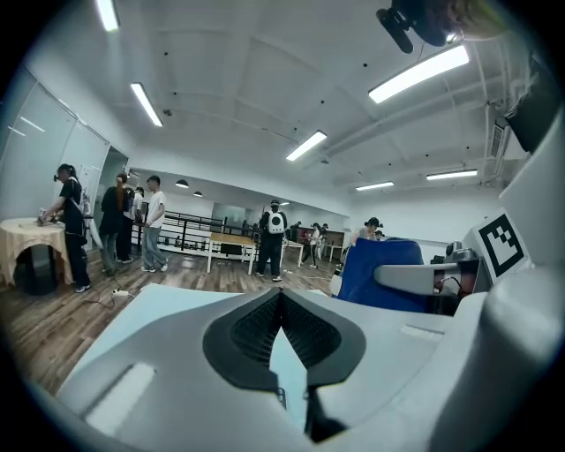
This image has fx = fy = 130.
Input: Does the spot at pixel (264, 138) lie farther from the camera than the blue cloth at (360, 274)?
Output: yes
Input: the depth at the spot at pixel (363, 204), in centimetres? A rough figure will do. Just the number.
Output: 481
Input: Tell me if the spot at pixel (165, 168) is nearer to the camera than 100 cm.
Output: no
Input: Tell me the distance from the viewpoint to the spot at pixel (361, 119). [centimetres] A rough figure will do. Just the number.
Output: 197
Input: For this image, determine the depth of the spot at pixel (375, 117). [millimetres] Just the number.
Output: 1789
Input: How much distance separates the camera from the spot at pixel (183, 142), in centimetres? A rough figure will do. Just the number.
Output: 279
